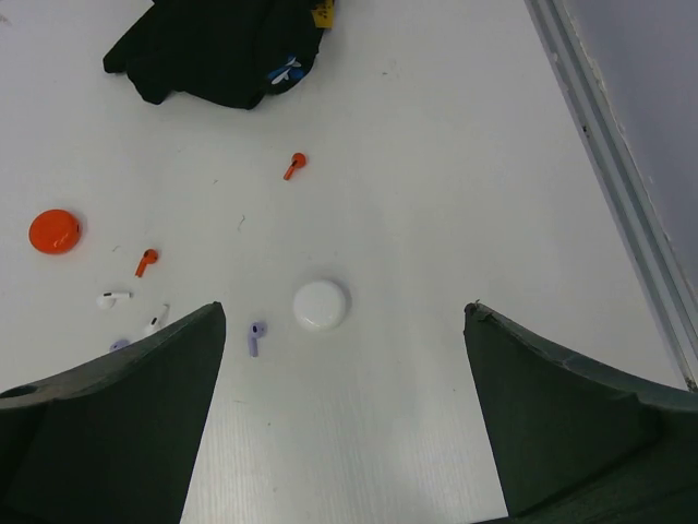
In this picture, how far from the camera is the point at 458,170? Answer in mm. 442 millimeters
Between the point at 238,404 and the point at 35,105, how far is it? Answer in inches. 17.1 inches
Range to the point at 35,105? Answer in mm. 504 millimeters
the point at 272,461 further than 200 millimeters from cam yes
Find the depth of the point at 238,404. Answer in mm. 389 millimeters
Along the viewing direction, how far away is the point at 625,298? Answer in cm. 39.2 centimeters
